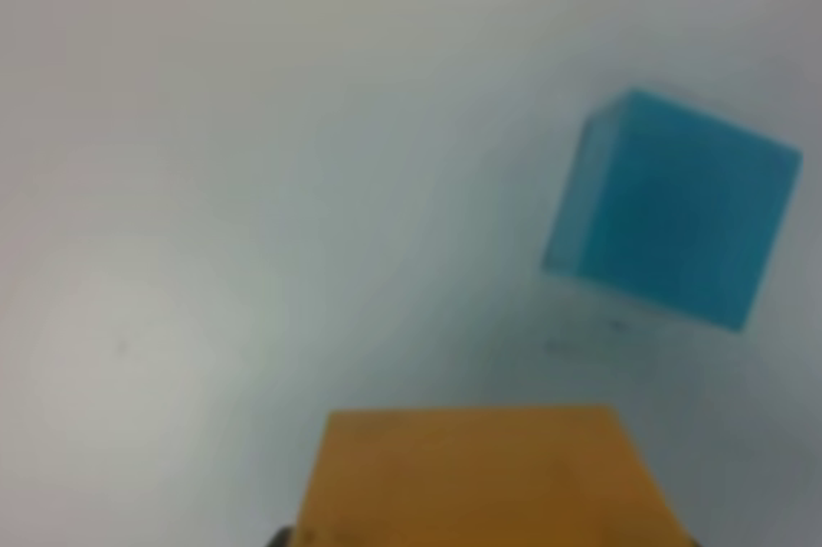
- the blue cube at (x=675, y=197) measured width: 5.2 centimeters
